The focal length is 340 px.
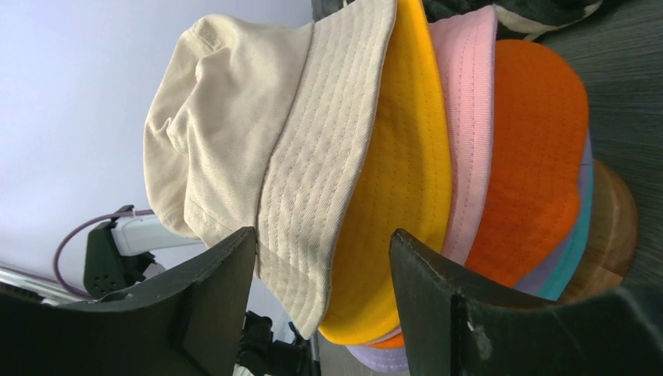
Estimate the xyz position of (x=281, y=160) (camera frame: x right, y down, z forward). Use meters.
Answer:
(-0.022, -0.015, 0.166)

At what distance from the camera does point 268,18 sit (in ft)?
2.48

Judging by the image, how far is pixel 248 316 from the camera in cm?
62.7

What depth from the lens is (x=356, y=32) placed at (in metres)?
0.17

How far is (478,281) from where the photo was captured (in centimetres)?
8.4

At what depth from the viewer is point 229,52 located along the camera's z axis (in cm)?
20.2

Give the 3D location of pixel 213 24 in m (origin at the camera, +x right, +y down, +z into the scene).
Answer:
(-0.073, -0.107, 0.214)

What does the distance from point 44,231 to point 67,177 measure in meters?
0.16

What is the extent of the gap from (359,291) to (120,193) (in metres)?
0.84

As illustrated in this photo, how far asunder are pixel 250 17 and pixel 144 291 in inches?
31.50

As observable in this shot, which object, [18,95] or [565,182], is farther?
[18,95]

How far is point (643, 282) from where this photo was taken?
20.0 cm

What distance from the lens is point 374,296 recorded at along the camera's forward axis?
0.17 metres

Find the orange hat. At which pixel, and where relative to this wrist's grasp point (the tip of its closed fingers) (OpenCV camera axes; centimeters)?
(539, 157), offset (10.9, -3.6, 1.9)

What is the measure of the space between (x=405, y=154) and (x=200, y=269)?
104 mm

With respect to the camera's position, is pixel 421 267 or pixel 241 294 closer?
pixel 421 267

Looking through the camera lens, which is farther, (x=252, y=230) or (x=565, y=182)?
(x=565, y=182)

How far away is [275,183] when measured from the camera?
16.5cm

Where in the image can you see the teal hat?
(578, 251)
